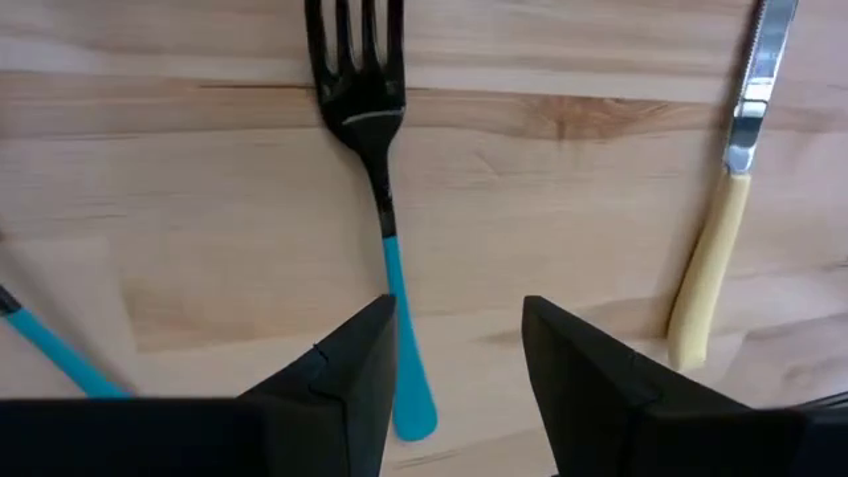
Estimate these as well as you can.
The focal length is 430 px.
Whether the dark fork at (375, 172) is to the gripper's right. Write 1 for yes and 0 for no. 0
Along the tool's pointing axis, how far past the tip is the dark fork at (375, 172)? Give it in m. 0.041 meters.
To point my fingers straight at the dark fork at (375, 172), up or down in my image? Up.
